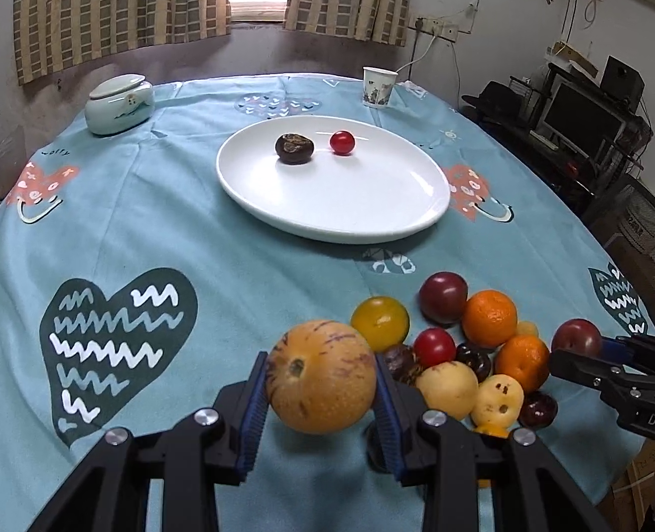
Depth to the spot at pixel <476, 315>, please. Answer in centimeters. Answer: 20.6
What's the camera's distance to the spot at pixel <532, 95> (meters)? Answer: 1.111
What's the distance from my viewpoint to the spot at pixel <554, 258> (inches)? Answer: 12.4
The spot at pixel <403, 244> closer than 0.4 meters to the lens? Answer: Yes.
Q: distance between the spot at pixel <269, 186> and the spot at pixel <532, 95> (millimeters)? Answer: 1557
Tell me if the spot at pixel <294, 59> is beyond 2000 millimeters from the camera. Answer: No.
